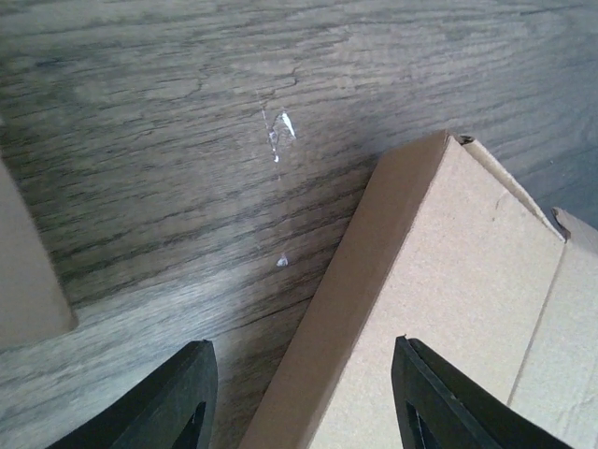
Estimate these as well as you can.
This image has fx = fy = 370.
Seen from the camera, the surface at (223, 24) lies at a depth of 157 mm.
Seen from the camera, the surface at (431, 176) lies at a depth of 141 mm.
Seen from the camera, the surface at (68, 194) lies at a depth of 134 mm.
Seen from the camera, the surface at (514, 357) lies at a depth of 162 mm.
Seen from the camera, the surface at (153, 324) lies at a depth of 148 mm.
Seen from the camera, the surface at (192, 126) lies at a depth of 153 mm.
